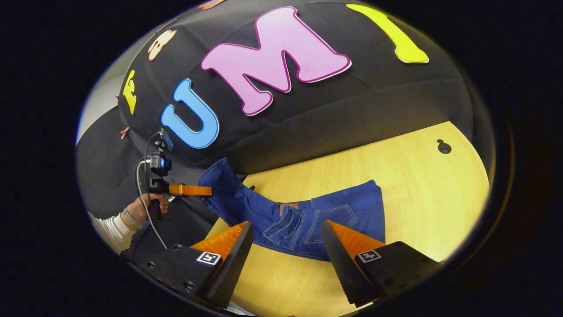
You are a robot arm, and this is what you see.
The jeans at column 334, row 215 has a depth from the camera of 28 centimeters.
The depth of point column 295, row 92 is 35 centimeters.
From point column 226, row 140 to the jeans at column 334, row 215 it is 51 centimeters.
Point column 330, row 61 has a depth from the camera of 26 centimeters.
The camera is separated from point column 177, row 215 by 69 centimeters.
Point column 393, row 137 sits 38 centimeters from the camera.
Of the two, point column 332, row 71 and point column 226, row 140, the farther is point column 226, row 140.
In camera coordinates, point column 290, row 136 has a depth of 49 centimeters.
